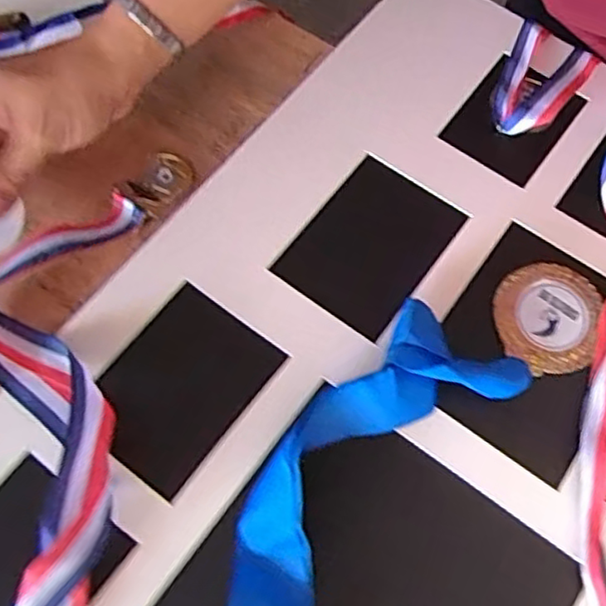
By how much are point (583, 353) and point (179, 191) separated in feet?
0.962

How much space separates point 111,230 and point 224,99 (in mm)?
129

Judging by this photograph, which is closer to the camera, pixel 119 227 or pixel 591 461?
pixel 591 461

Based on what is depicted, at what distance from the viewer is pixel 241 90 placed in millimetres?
497

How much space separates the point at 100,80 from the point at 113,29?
3.1 centimetres

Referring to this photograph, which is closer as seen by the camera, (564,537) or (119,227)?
(564,537)

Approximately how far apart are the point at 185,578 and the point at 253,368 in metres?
0.119

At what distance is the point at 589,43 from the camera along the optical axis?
471mm

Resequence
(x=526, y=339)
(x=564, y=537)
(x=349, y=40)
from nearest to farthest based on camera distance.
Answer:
(x=564, y=537), (x=526, y=339), (x=349, y=40)

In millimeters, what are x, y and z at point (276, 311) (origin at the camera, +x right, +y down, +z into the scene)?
(-14, 4, 435)

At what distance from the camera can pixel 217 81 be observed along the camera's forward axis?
50.1 cm

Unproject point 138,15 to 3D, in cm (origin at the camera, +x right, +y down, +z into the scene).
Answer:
(-9.7, -17.6, 40.6)

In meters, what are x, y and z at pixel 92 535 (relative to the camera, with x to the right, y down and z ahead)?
(-0.104, 0.118, 0.370)

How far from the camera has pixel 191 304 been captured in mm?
443

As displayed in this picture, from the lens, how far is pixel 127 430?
0.415 meters

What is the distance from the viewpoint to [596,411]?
0.377 meters

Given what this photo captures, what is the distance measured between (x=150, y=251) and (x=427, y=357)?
19.9 cm

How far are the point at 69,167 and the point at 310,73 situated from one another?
184 millimetres

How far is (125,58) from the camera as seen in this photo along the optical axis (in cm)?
41.0

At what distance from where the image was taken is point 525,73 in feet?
1.546

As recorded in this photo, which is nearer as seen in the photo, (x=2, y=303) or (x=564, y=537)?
(x=564, y=537)

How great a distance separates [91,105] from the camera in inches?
16.12

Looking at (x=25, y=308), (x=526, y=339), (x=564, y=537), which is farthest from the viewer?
(x=25, y=308)
